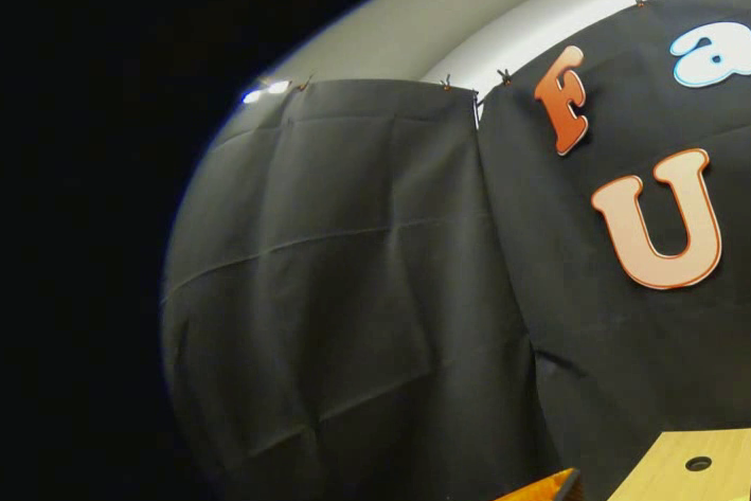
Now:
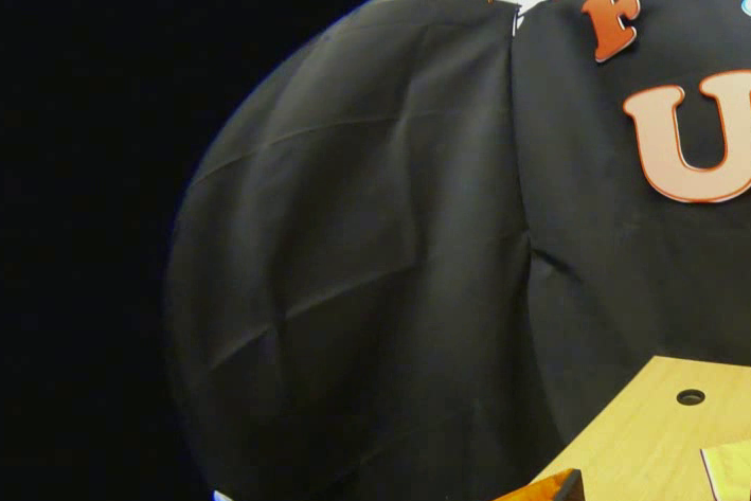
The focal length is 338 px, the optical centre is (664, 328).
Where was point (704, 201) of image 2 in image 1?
[680, 286]
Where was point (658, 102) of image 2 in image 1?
[621, 194]
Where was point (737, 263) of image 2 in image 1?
[718, 336]
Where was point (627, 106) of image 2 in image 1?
[595, 201]
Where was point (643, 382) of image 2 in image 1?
[654, 457]
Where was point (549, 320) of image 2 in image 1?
[561, 408]
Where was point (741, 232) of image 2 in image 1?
[718, 309]
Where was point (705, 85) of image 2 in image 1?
[658, 171]
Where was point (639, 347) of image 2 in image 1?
[647, 427]
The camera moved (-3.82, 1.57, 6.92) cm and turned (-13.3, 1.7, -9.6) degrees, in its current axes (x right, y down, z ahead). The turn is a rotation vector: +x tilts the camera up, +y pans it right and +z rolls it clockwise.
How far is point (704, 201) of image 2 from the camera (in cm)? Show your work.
Same point in image 1: (680, 286)
Lens distortion: too large to triangulate
Depth by eye ≈ 57.7 cm
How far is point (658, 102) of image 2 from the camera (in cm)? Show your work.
Same point in image 1: (621, 194)
Lens distortion: too large to triangulate
Depth by eye ≈ 52.9 cm
